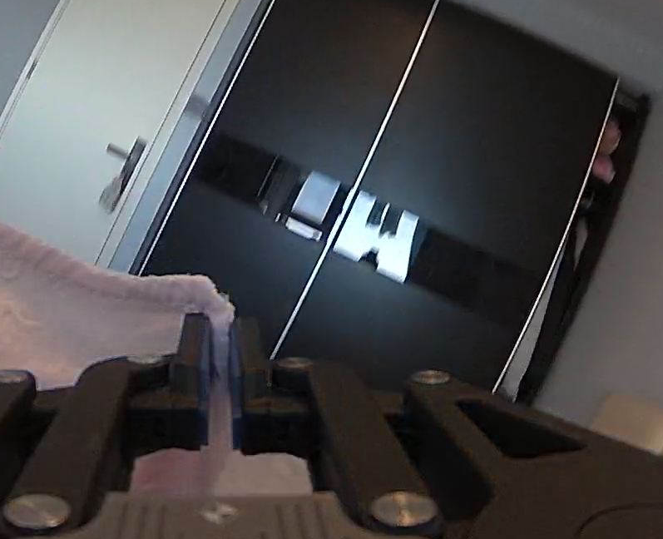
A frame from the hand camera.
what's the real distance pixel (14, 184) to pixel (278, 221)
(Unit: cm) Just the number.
130

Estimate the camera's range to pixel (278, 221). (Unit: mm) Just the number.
2665

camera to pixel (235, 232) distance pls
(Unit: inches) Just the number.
105

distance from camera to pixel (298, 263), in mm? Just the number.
2659

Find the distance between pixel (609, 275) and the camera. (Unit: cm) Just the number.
236

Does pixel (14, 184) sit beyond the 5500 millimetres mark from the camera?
No.

